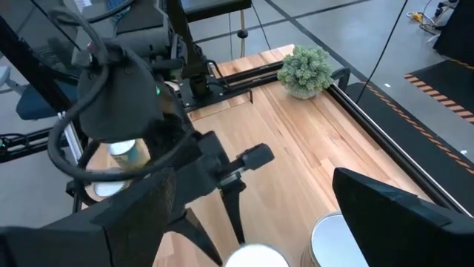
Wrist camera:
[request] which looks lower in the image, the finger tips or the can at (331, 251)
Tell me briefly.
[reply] The can at (331, 251) is lower in the image.
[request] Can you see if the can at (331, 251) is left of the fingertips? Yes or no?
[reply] No.
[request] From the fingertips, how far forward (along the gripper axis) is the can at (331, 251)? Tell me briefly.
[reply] 0.072 metres more.
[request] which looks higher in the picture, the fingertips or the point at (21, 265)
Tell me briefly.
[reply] The fingertips are higher in the picture.
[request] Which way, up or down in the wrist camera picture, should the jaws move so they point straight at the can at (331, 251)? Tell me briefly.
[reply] Down, toward the can at (331, 251).
